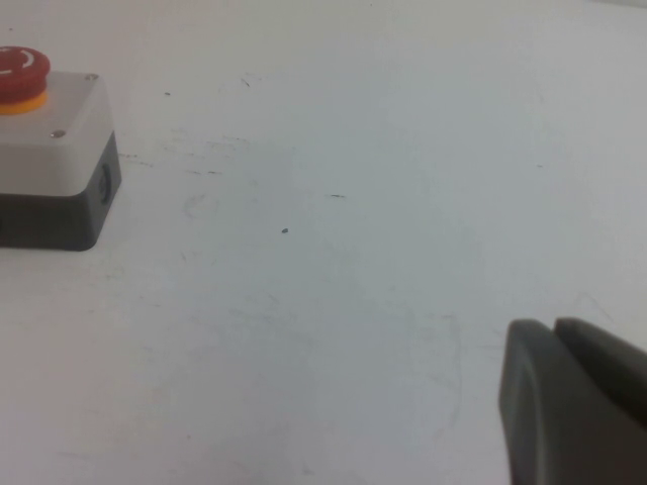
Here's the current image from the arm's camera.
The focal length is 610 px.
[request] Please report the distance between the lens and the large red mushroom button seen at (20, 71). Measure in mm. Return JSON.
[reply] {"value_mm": 282}
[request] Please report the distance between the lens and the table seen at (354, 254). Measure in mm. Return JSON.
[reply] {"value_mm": 331}
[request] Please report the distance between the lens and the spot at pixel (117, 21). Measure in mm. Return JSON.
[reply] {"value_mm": 550}
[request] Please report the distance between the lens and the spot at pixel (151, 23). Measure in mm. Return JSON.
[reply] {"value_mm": 551}
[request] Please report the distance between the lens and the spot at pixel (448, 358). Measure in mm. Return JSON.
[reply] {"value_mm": 281}
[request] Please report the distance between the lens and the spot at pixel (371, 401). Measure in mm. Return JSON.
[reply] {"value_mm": 260}
